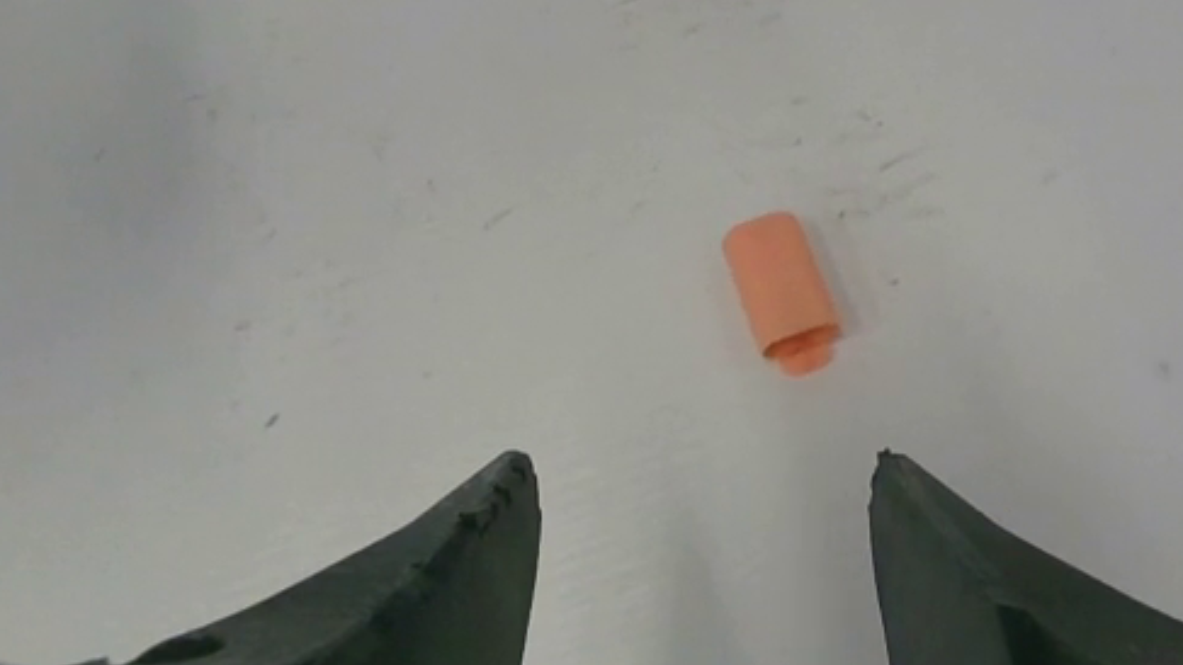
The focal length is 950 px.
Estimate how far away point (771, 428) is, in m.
0.264
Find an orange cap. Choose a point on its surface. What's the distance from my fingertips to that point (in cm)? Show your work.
Where the fingertips would meet: pixel (706, 475), depth ≈ 14.9 cm
Orange cap: pixel (778, 282), depth ≈ 26.3 cm
Ahead = object depth - fingertip depth = 26.3 - 14.9 = 11.4 cm
Right of the fingertips ≈ 1.9 cm
Down from the fingertips ≈ -4.0 cm
Total distance = √(ahead² + right² + down²) = √(11.4² + 1.9² + (-4.0)²) = 12.2 cm
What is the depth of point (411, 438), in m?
0.273
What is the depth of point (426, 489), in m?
0.267
